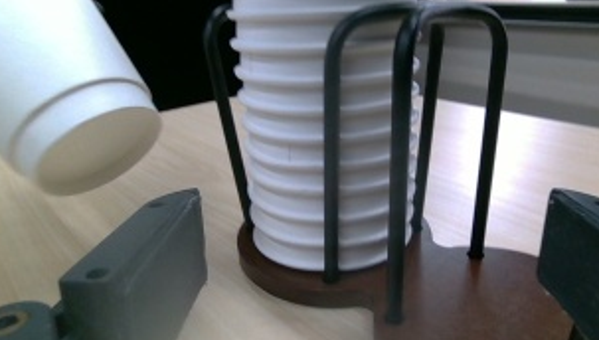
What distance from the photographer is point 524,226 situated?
0.825 feet

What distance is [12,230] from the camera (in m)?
0.28

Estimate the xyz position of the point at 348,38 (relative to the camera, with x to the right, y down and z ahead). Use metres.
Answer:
(0.019, -0.050, 0.163)

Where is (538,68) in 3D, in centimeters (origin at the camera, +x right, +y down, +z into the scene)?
(76.3, -32.5, 132.0)

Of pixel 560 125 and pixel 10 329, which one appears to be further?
pixel 560 125

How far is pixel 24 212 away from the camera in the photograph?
12.13 inches

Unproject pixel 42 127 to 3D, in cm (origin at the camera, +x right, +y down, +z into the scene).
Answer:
(-10.0, -1.6, 17.5)

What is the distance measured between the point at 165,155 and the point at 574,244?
36.5cm

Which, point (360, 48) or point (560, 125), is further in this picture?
point (560, 125)

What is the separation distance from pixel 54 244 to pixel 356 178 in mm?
194

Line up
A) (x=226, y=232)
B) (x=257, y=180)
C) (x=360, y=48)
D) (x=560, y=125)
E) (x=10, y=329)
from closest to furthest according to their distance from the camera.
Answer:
(x=10, y=329) → (x=360, y=48) → (x=257, y=180) → (x=226, y=232) → (x=560, y=125)

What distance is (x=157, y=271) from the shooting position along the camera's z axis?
7.6cm

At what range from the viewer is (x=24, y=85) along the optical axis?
0.17 m

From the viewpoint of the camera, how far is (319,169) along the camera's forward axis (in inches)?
7.07

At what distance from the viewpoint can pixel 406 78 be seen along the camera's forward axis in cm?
13.6

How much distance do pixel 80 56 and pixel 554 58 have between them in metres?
1.44

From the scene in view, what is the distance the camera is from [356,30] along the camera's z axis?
0.16 m

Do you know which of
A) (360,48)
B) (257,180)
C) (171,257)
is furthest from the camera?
(257,180)

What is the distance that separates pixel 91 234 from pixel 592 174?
14.15 inches

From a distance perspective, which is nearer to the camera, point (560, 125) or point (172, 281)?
point (172, 281)

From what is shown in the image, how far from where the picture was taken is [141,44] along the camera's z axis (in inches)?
40.57

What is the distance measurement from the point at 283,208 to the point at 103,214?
16.2cm

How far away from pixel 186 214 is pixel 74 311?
31mm
